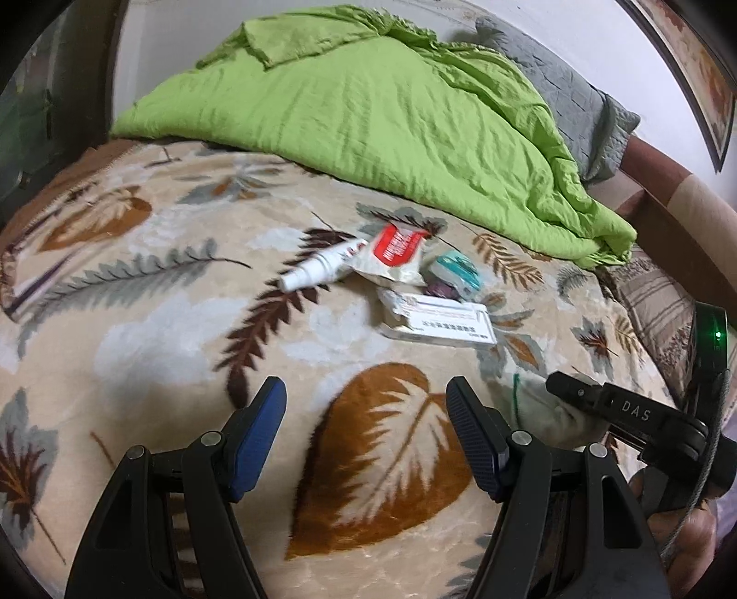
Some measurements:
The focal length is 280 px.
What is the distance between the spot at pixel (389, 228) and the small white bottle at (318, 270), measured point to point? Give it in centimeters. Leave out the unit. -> 9.5
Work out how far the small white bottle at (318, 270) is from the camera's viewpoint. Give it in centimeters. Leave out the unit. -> 23.9
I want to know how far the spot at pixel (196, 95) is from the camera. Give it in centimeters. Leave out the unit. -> 33.3
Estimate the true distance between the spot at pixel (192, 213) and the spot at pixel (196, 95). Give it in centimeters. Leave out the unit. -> 30.7
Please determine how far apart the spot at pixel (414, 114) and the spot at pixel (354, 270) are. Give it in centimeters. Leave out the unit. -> 42.0
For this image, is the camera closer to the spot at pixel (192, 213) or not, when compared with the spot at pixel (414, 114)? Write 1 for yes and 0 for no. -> 1
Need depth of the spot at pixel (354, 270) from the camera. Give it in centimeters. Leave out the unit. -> 24.7
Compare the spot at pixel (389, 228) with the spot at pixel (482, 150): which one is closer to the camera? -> spot at pixel (389, 228)
